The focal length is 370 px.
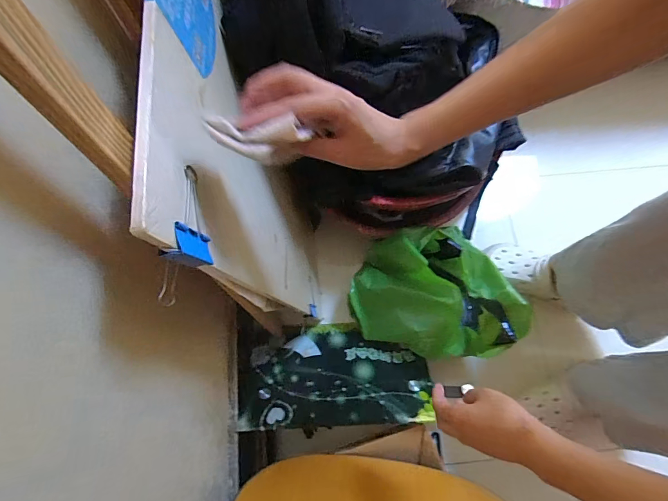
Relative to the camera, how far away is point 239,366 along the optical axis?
2.370 ft

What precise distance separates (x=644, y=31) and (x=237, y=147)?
294 millimetres

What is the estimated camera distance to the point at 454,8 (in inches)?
28.95

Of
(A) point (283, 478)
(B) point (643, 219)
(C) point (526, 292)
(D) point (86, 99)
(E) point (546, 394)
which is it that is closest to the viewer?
(D) point (86, 99)

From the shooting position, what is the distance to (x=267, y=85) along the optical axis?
0.984 feet

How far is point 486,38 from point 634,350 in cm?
65.2

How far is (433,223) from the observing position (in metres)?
0.76

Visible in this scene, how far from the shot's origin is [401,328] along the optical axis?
0.68m

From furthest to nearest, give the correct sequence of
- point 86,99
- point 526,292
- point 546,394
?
point 526,292
point 546,394
point 86,99

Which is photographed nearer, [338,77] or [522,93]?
[522,93]

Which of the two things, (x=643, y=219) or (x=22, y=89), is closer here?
(x=22, y=89)

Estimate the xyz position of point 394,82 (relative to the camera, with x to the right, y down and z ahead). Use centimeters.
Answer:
(8.0, -22.3, 48.5)

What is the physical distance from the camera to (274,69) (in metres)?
0.30

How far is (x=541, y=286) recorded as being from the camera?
2.486 ft

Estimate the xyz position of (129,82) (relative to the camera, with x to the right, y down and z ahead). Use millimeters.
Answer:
(-210, -172, 376)

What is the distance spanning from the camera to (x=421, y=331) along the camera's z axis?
66.2 centimetres

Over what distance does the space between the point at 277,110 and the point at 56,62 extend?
13.8 cm

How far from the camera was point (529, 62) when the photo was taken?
0.912 feet

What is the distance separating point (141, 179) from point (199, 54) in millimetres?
192

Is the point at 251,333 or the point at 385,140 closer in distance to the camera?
the point at 385,140

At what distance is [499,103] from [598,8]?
81 mm

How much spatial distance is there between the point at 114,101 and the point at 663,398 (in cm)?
74.1

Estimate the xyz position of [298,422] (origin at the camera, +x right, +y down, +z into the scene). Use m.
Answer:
(-0.061, 0.294, 0.628)
